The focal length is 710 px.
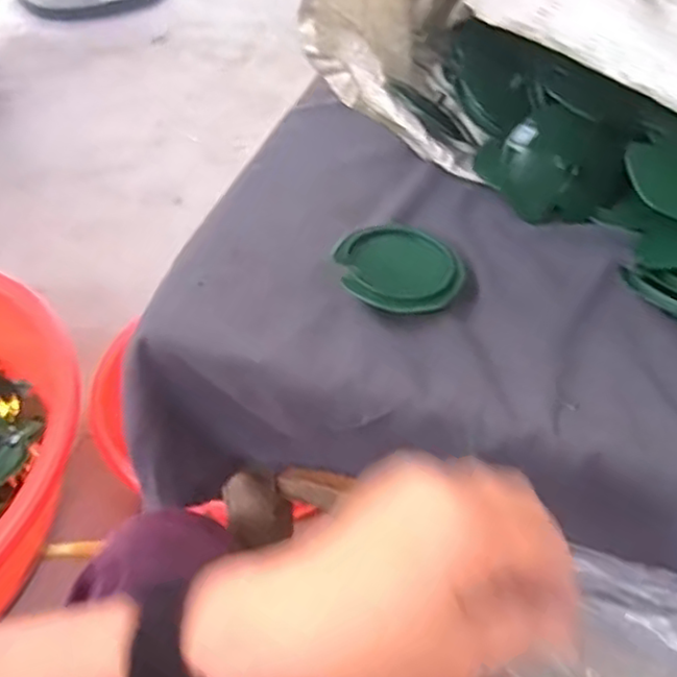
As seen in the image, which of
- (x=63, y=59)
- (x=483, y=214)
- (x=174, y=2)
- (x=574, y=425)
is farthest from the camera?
(x=174, y=2)

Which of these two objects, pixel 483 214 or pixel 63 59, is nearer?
pixel 483 214

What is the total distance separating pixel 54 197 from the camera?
4.146ft

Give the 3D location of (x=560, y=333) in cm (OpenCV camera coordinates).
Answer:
(12.1, -0.3, 39.2)

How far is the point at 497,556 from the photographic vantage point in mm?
235

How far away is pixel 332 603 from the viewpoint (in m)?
0.235

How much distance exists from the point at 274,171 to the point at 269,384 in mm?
181

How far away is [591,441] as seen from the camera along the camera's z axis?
34.6 cm

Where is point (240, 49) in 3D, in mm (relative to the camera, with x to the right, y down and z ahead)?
(-246, -725, 1735)

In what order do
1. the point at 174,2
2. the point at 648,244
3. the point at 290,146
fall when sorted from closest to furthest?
1. the point at 648,244
2. the point at 290,146
3. the point at 174,2

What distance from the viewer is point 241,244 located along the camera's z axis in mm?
434

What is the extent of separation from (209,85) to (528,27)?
4.307 feet

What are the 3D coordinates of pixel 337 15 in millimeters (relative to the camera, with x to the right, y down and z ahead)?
(-1, -227, 487)

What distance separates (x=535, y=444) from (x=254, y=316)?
0.539ft

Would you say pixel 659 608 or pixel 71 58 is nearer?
pixel 659 608

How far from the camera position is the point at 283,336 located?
38.7 centimetres

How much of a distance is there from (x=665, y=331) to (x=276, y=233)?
9.06 inches

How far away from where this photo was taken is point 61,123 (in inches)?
54.66

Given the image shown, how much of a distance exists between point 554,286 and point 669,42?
0.141 m

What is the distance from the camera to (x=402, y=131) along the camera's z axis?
0.489 meters

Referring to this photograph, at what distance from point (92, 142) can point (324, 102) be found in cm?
95.1

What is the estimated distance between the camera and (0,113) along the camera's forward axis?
1.413 m

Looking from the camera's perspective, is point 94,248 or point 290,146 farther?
point 94,248
